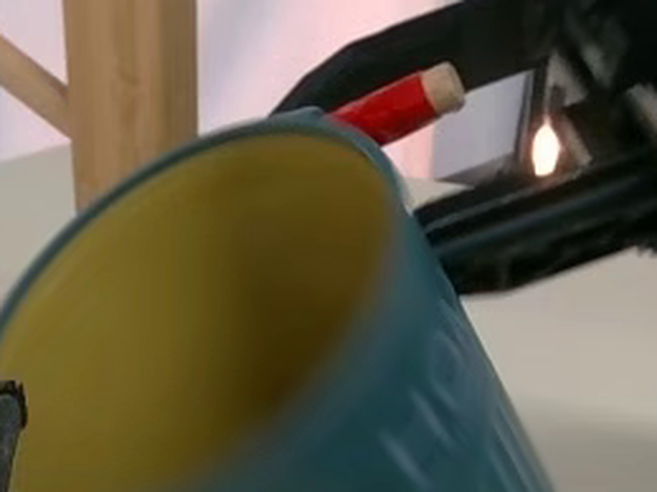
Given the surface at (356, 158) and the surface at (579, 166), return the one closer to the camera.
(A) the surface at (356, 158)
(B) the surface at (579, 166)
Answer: A
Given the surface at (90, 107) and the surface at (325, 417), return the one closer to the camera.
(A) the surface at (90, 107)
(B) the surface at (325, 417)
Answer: B
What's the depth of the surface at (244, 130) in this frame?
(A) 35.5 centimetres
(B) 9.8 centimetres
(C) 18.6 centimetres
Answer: C
